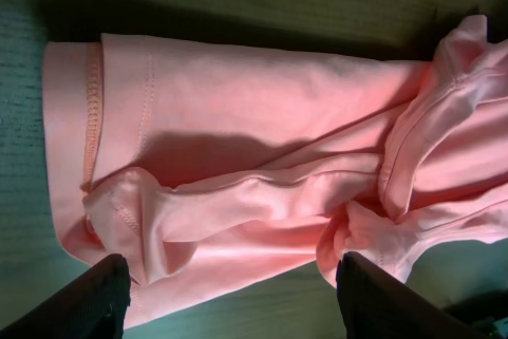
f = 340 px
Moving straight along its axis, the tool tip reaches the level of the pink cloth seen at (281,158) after nine centimetres.
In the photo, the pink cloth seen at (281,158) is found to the right of the gripper.
